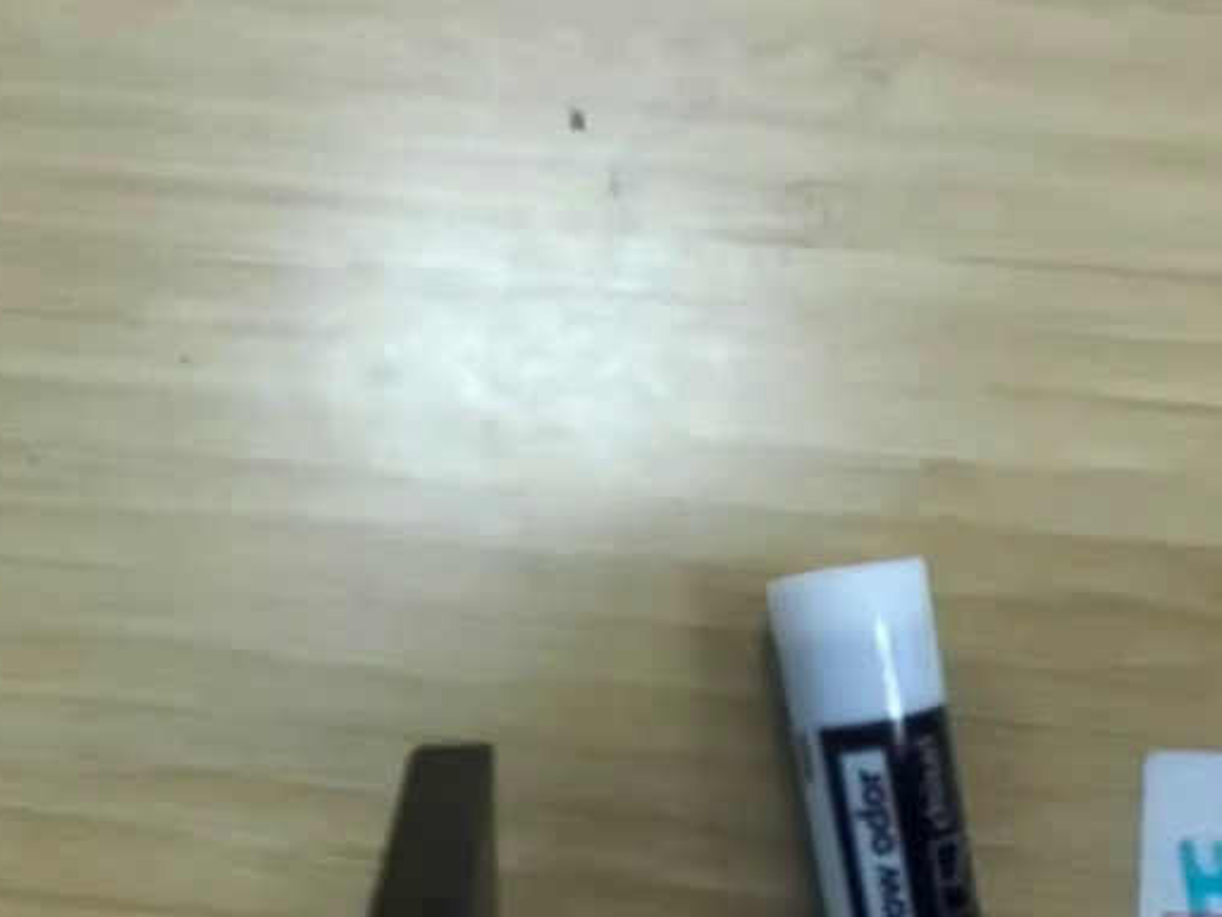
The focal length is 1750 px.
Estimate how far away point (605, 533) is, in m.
0.209
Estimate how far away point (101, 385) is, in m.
0.210
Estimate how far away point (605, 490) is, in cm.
20.8
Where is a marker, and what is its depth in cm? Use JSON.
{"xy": [848, 612], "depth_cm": 18.8}
